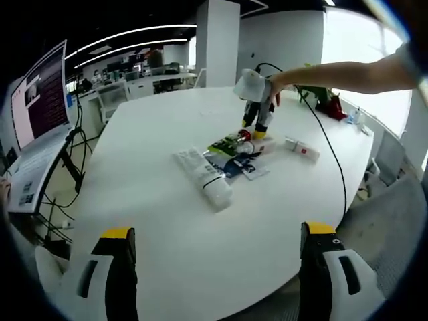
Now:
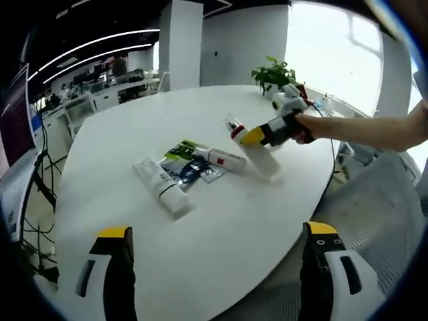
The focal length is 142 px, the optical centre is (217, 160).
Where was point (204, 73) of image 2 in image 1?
[240, 74]
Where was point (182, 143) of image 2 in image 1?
[225, 139]
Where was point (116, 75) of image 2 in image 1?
[151, 67]
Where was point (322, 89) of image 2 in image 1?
[355, 103]
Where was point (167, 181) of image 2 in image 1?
[212, 173]
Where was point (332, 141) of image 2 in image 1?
[363, 156]
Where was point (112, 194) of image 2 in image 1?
[147, 179]
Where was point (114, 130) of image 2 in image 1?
[152, 117]
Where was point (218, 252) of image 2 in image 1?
[254, 249]
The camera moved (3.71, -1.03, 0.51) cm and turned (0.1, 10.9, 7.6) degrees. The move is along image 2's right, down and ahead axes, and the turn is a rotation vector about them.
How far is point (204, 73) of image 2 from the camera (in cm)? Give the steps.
In image 1: (240, 74)
Lens distortion: too large to triangulate
Depth by eye ≈ 328.2 cm
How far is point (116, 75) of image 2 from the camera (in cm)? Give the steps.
In image 1: (151, 67)
Lens distortion: too large to triangulate
Depth by eye ≈ 253.3 cm
